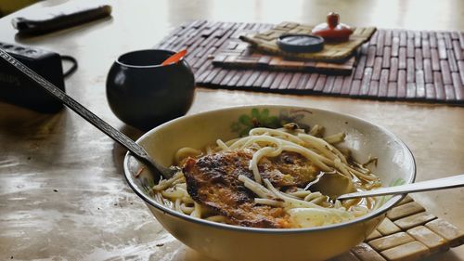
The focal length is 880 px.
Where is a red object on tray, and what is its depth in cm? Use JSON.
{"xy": [333, 29], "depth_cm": 104.2}
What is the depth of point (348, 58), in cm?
98.9
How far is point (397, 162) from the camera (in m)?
0.654
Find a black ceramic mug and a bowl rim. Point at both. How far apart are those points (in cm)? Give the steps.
Black ceramic mug: pixel (149, 88), depth ≈ 80.6 cm
Bowl rim: pixel (260, 229), depth ≈ 57.3 cm
Offset in the image plane ≈ 13.9 cm
Depth offset = 80.6 − 57.3 = 23.3 cm
Total distance = √(offset in the image plane² + depth offset²) = √(13.9² + 23.3²) = 27.1 cm
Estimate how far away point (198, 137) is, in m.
0.707
